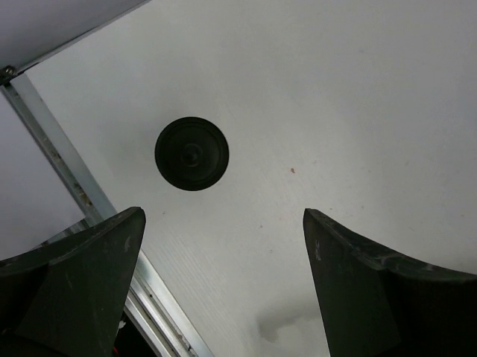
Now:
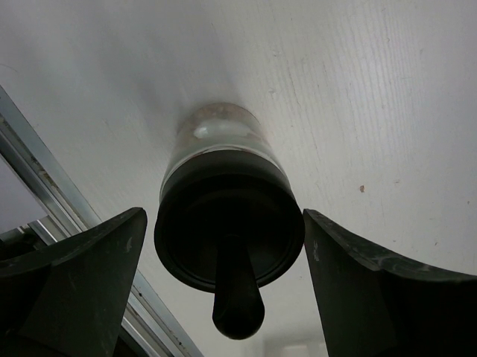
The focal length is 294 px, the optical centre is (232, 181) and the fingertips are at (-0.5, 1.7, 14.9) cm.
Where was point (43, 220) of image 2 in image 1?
[79, 223]
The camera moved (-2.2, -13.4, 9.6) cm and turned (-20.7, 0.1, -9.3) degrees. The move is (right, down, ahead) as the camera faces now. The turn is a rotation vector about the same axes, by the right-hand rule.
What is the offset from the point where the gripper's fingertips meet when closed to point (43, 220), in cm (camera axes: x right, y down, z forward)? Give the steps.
Same point in image 1: (79, 223)
Lens distortion: small
Corrected for the turn = (79, 223) rotated by (20.7, -0.1, 9.3) degrees = (78, 89)
Parallax in y = 89 - 220 = -131 px
Pixels from centre = 89 - 181 = -92 px
Depth = (focal length * move down - pixels from centre * move ahead) / parallax = (294 * (-13.4) - (-92) * 9.6) / (-131) = (-3939.6 - (-883.2)) / (-131) = -3056.4 / (-131) = 23.3 cm
Right of the camera ~ -15.2 cm
Down from the camera ~ 3.2 cm
From the fingertips = (right, down, depth) - fingertips = (-15.2, 3.2, 23.3) - (-0.5, 1.7, 14.9) = (-14.7, 1.5, 8.4) cm
Between the fingers? no
